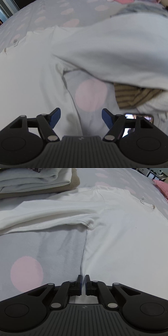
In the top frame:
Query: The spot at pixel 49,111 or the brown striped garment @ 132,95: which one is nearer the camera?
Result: Going with the brown striped garment @ 132,95.
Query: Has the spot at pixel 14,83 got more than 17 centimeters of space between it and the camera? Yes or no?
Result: Yes
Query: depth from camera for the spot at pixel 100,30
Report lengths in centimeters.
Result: Approximately 19.4 centimeters.
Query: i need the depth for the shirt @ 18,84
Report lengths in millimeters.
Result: That's 260 millimeters.
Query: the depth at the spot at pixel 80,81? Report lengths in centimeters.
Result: 22.9 centimeters.
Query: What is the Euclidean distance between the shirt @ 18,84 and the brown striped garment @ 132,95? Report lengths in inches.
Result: Around 12.4 inches.
